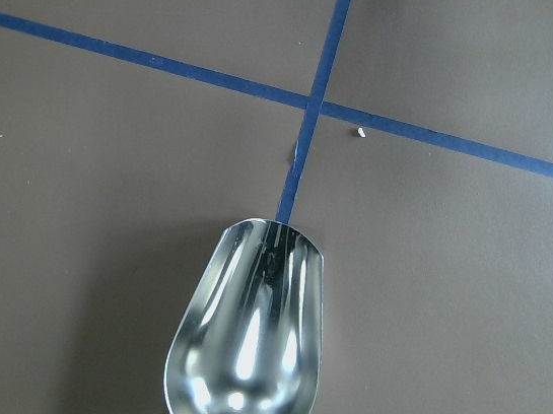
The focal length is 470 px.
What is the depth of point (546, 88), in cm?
34.2
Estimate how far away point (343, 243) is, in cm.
33.8
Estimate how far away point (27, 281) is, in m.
0.338
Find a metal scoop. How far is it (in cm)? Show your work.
Location: (246, 348)
Edge pixels: (183, 316), (320, 318)
Apparent size = sqrt((320 - 183)^2 + (318 - 316)^2) = 137 px
True size: about 9.3 cm
Distance = focal length * true size / apparent size = 470 * 9.3 / 137 = 31.9 cm
